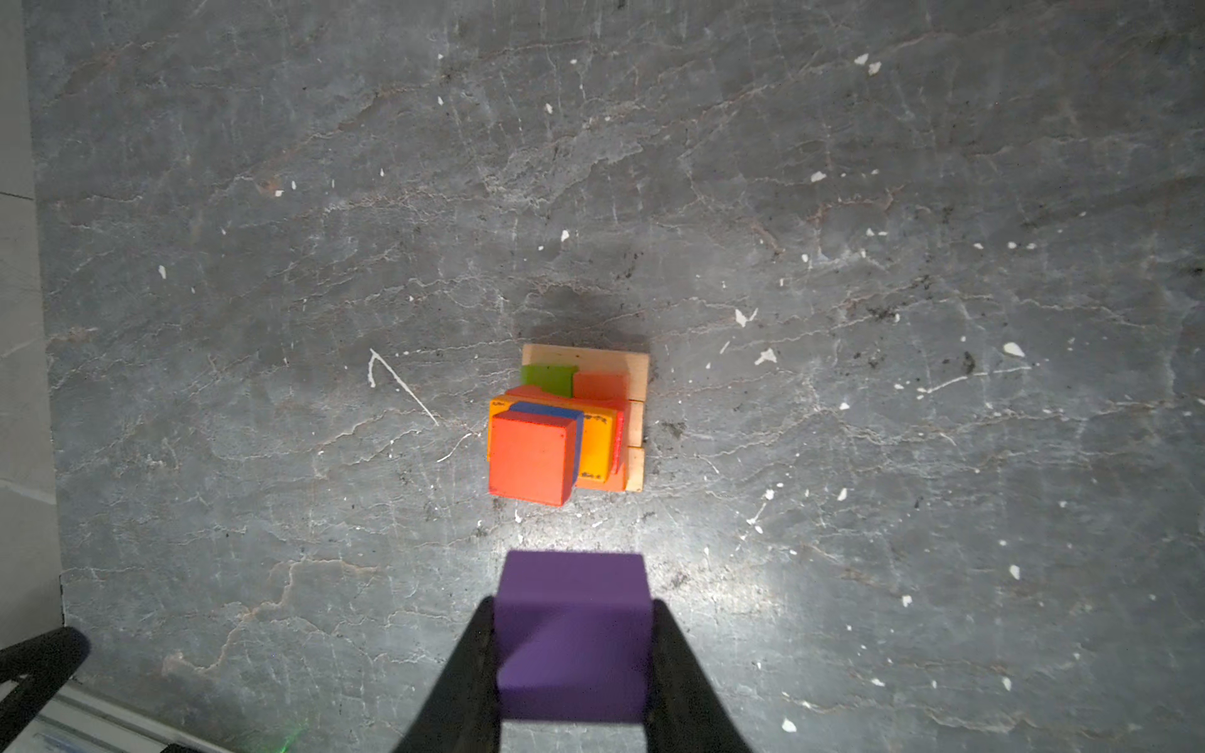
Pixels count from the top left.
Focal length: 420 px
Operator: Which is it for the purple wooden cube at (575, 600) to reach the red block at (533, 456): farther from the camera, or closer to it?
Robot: farther
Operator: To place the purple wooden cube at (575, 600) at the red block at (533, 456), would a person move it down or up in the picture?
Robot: up
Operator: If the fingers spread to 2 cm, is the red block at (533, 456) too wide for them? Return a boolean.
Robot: True
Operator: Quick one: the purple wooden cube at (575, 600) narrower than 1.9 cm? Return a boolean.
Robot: False
